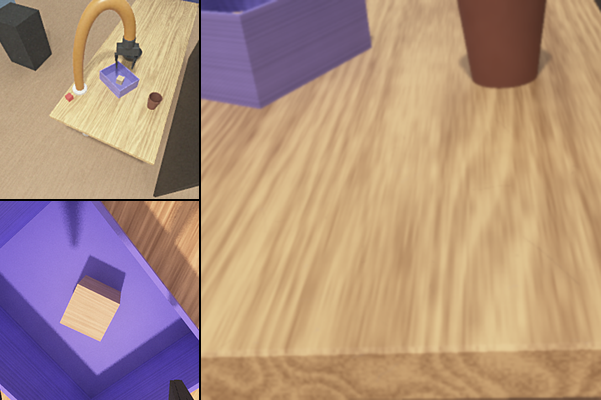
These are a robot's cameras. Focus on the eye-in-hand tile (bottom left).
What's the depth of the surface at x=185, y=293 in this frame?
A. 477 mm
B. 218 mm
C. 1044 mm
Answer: B.
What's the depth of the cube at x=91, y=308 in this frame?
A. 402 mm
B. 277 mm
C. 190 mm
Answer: C.
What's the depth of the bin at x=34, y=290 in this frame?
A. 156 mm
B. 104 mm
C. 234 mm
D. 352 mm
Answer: C.
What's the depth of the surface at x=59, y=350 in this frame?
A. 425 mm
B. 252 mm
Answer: B.
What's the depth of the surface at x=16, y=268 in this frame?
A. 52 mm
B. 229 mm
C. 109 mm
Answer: B.
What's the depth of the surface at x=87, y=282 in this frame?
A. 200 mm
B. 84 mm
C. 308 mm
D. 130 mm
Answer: A.
